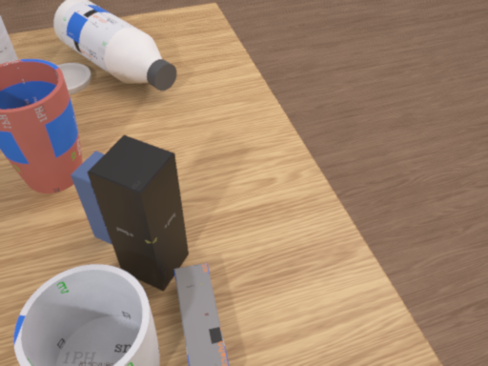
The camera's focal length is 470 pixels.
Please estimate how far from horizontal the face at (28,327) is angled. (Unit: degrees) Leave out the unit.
89
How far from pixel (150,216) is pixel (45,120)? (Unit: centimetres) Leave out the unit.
13
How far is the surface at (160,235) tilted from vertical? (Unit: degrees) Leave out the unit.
0
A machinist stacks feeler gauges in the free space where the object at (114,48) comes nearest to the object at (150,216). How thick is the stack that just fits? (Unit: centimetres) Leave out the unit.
17
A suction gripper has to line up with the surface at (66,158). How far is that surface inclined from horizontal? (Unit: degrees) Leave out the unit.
83
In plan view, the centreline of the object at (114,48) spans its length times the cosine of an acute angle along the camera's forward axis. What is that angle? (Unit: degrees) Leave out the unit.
48
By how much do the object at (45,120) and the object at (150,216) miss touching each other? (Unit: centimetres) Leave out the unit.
9
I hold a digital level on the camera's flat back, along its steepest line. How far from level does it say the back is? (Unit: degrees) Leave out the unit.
42
